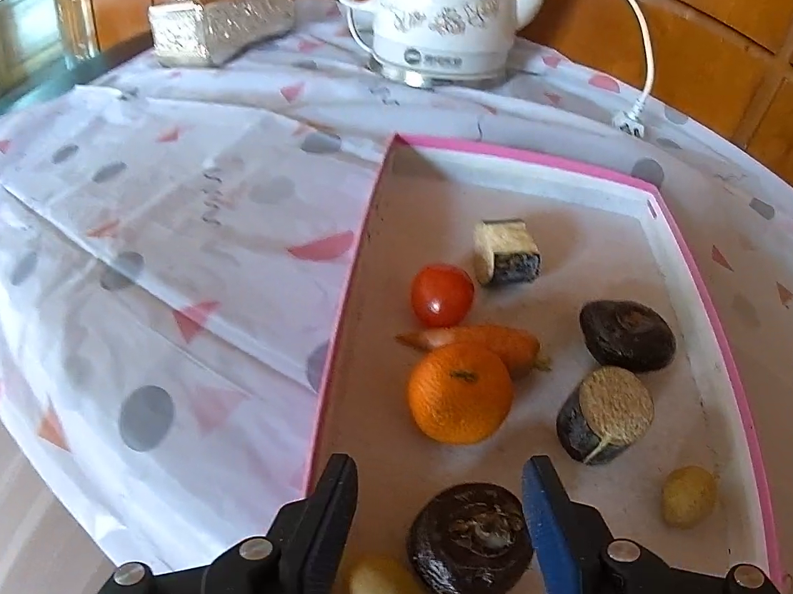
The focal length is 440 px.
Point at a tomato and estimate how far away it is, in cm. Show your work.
Location: (442, 292)
Endpoints: (442, 263), (442, 327)
Size in pixels = 327 - 263 = 64 px
Real size ≈ 2.9 cm
Depth = focal length · real size / size in pixels = 440 · 2.9 / 64 = 19.9 cm
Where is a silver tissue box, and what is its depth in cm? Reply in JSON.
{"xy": [224, 14], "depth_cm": 35.5}
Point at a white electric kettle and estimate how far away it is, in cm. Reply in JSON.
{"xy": [450, 5], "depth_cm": 31.2}
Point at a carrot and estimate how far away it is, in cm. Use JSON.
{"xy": [514, 346], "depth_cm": 18.4}
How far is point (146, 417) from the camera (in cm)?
16.4
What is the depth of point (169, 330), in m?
0.189
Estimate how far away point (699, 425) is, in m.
0.197
